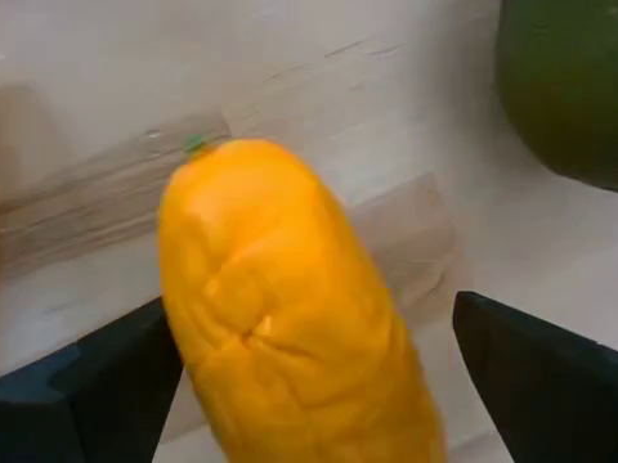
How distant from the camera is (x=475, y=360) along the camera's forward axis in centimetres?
9.8

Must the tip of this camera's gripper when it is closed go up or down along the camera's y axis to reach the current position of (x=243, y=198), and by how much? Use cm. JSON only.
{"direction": "up", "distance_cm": 2.6}

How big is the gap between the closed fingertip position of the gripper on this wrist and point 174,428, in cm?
5.8

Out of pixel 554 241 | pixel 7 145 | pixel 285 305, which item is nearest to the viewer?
pixel 285 305

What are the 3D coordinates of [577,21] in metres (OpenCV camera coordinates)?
(0.047, -0.037, 0.075)

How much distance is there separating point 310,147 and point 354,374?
0.199 feet

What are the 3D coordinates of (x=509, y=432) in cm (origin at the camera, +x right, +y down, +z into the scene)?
(4.1, 4.1, 8.7)

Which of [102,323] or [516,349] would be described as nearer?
[516,349]

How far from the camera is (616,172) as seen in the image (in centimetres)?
8.6

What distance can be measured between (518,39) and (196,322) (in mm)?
86

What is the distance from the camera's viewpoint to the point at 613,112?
0.255 feet

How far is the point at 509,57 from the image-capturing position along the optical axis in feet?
0.298

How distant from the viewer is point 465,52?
0.116 metres

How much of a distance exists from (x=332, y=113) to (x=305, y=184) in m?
0.036

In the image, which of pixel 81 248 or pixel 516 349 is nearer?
pixel 516 349

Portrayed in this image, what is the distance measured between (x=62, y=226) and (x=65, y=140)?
2.2 cm

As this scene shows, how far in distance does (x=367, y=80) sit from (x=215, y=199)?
0.190 feet

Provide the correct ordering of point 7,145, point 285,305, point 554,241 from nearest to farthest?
point 285,305 → point 7,145 → point 554,241

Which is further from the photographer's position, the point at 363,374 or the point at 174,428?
the point at 174,428

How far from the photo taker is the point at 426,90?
4.54 inches

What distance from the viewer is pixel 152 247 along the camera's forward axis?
110mm

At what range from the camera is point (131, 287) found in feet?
0.362

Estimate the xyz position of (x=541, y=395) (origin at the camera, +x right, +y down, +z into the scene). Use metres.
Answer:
(0.042, 0.030, 0.078)

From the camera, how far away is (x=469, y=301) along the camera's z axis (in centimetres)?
10.2

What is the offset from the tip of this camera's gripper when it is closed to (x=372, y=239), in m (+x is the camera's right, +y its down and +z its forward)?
(0.014, -0.018, 0.009)

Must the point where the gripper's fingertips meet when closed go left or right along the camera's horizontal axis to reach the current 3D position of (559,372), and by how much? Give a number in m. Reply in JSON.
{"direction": "right", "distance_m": 0.039}

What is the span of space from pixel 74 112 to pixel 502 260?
0.410 ft
